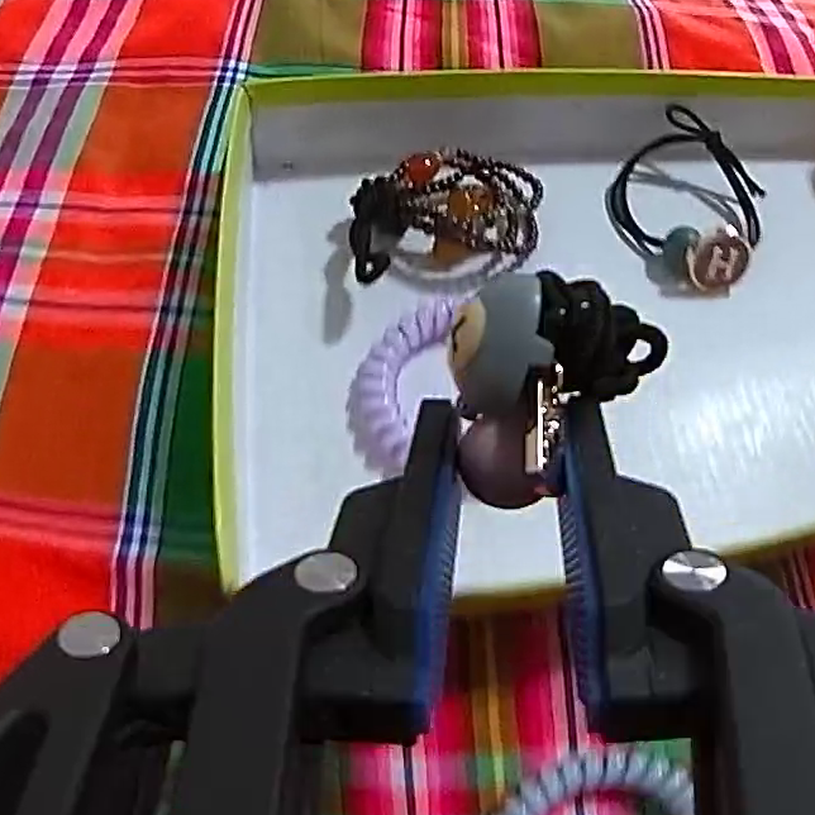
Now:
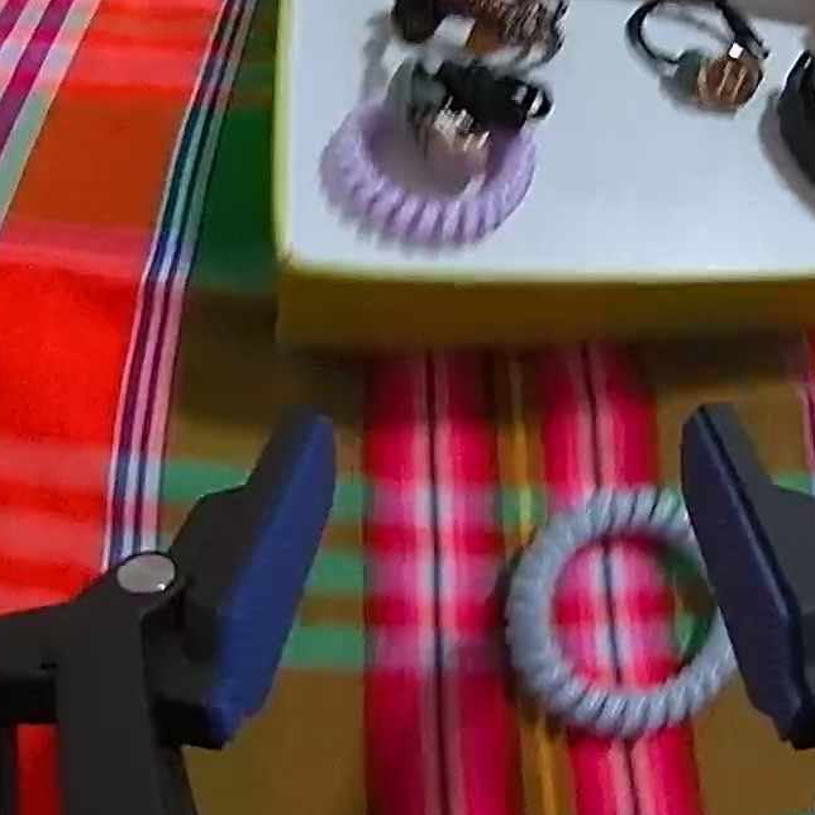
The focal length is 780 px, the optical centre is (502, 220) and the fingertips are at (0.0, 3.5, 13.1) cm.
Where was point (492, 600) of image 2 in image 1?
out of view
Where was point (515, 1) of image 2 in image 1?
[484, 195]
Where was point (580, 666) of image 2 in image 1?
out of view
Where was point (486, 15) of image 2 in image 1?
[450, 224]
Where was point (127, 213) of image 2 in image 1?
[95, 475]
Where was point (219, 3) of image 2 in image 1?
[175, 218]
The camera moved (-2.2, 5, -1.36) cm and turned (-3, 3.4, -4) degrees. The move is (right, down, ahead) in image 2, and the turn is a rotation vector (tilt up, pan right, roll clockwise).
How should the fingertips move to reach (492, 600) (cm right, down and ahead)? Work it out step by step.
Same point in image 1: out of view, so can't triangulate
Estimated depth ≈ 14.5 cm
Right of the camera ≈ -0.2 cm
Down from the camera ≈ 7.7 cm
From the fingertips = (right, down, depth) - fingertips = (-0.2, 7.7, 14.5) - (0.0, 3.5, 13.1) = (-0.2, 4.2, 1.4) cm
Between the fingers? no
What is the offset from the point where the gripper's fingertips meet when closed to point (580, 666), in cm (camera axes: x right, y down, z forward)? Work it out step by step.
Same point in image 1: out of view, so can't triangulate
Estimated depth ≈ 14.0 cm
Right of the camera ≈ 1.6 cm
Down from the camera ≈ 9.1 cm
From the fingertips = (right, down, depth) - fingertips = (1.6, 9.1, 14.0) - (0.0, 3.5, 13.1) = (1.6, 5.6, 0.9) cm
Between the fingers? no
